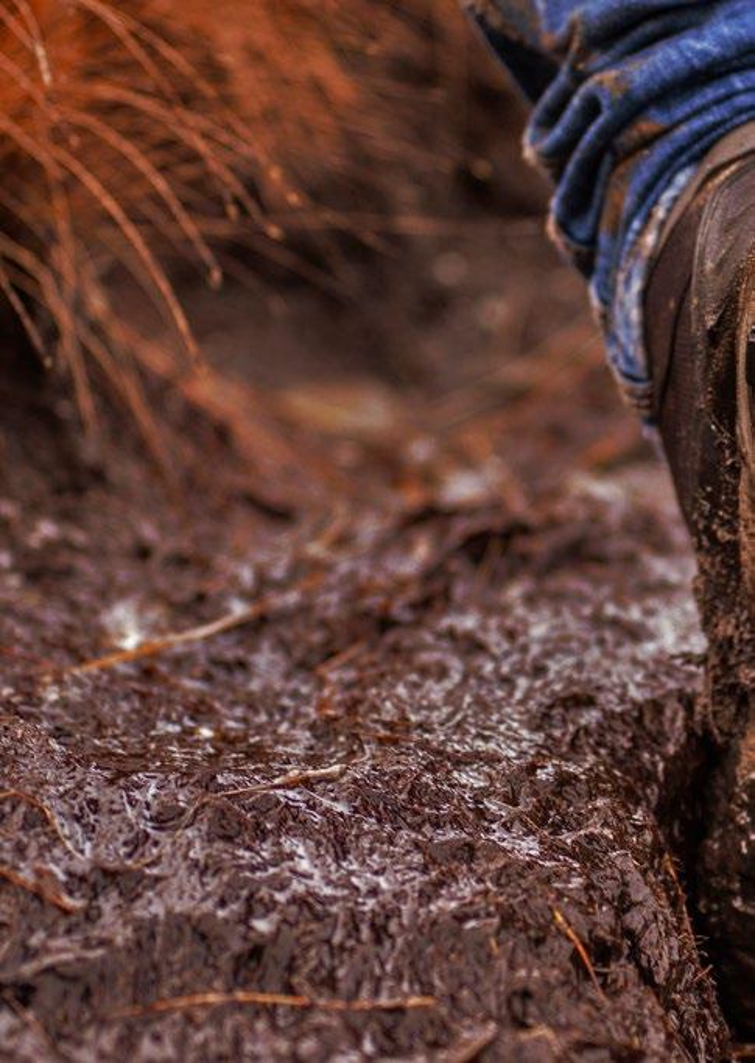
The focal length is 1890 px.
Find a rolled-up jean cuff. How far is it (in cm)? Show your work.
Pixel: (634, 304)
Opposite edges: (628, 400), (687, 167)
Span in the image = √((687 − 628)² + (400 − 167)²) = 240 px
True span ≈ 10.0 cm
Distance = focal length × true span / span in the image = 1890 × 10.0 / 240 = 78.8 cm
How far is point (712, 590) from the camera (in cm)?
73.9
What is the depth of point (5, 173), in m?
0.96
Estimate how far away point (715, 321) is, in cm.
70.0
